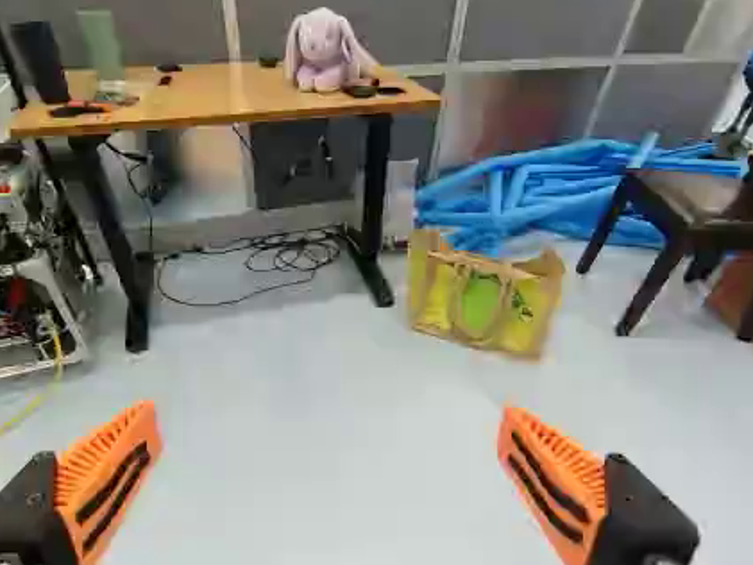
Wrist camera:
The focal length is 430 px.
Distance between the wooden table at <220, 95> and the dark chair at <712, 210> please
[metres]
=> ~1.47 m
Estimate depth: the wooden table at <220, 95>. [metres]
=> ~1.15 m
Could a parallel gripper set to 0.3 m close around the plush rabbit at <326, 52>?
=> yes
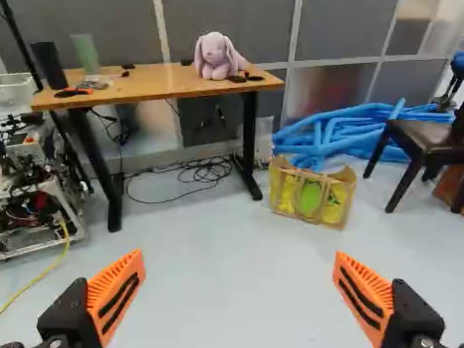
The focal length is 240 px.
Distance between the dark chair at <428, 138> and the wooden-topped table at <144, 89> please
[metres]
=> ~1.50 m
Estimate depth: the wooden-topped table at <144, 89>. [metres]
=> ~1.04 m
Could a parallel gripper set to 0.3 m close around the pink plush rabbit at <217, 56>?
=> yes
